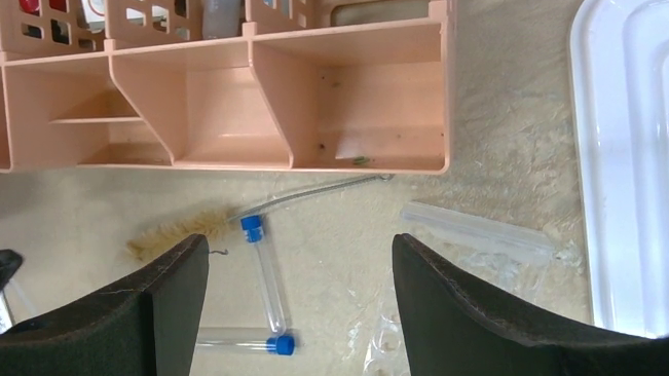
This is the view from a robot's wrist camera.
Input: How far do I need to slide sideways to line up with the brush at x=213, y=223? No need to be exact.
Output: 63 millimeters to the left
Input: how far is the brush at x=213, y=223 in front of gripper along the direction its pointing
No need to be exact.
Output: About 103 millimeters
